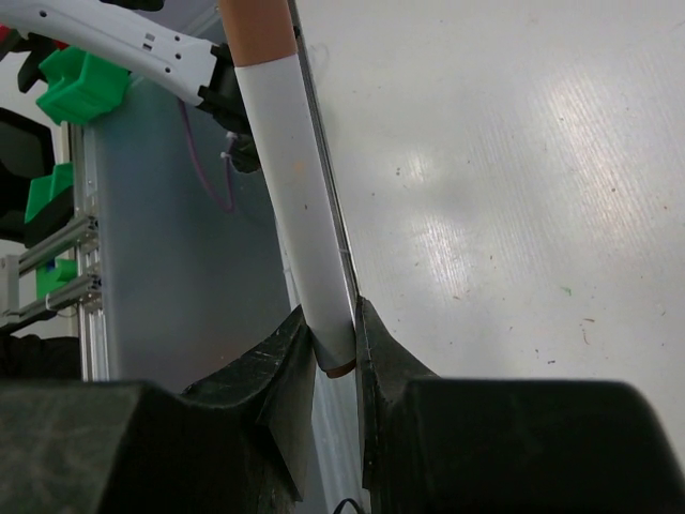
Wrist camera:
From where this photo was taken, how far away is the spot at pixel 656,383 (centimeters)?
35.3
the depth at the spot at pixel 214,248 (centimeters)?
63.9
In this picture, how far from the camera is the spot at pixel 122,100 (centimeters)?
81.8
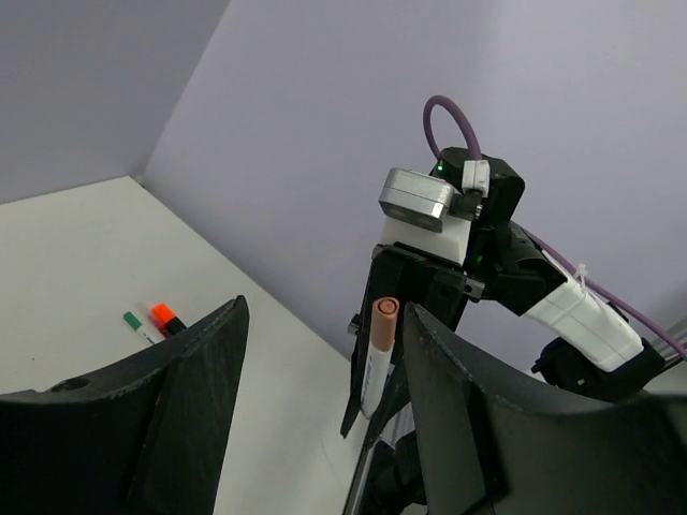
From where this photo was taken, how far away is the spot at pixel 605,53 (centimeters)?
65.5
the depth at the spot at pixel 493,59 (centimeters)?
69.2
In this picture, how far from the camera is the spot at pixel 115,326 (centimeters)?
61.3
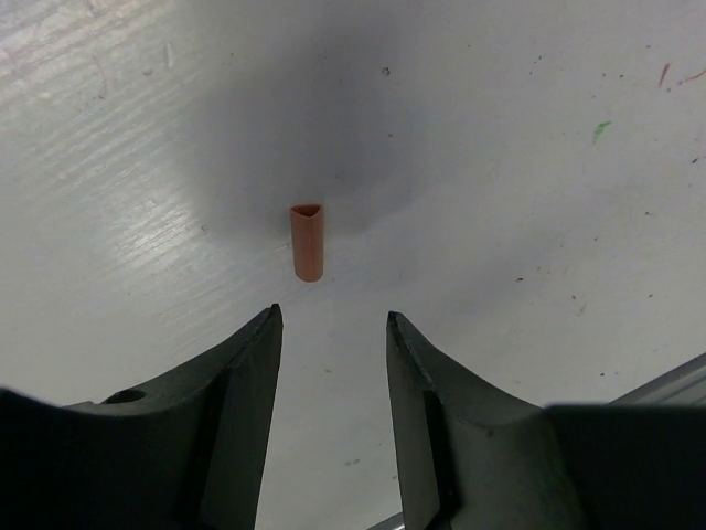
From where this photo was taken, how far away is the spot at pixel 395,65 (centimeters)?
15.1
the depth at the spot at pixel 448,104 (centimeters)?
16.3
In this picture, how far from the camera is the spot at pixel 665,78 (centimeters)?
18.1
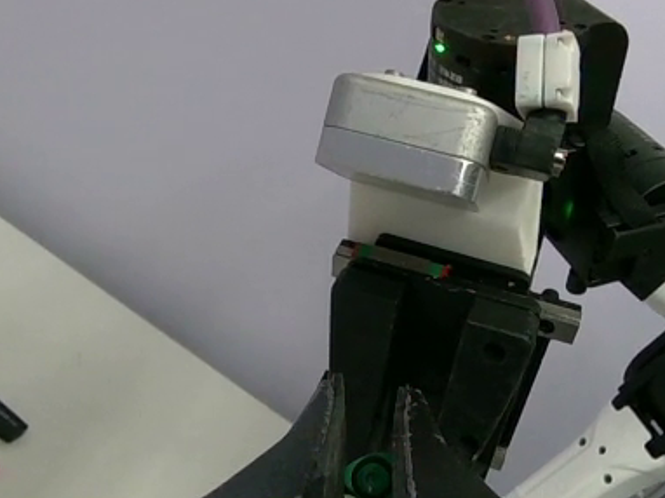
From where this photo was taken, how far away is the spot at pixel 488,364 (centimeters)?
19.5
the depth at the spot at pixel 382,209 (centimeters)?
21.3
In this picture, how far from the camera is the spot at pixel 643,340 (centimeters)?
75.7
